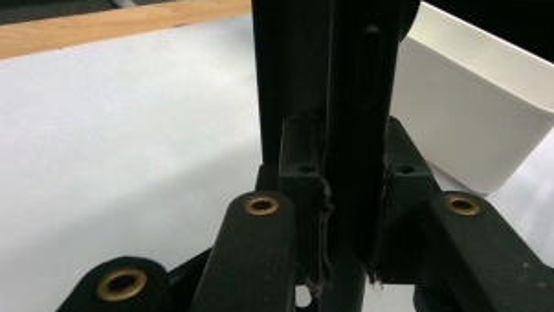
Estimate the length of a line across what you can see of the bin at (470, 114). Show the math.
Actual size ~ 13.1 cm
Edges: (439, 170), (504, 40)
Apparent size = sqrt((504 - 439)**2 + (170 - 40)**2) = 145 px
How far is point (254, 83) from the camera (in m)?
0.380
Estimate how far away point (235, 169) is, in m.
0.289
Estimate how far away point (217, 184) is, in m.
0.274
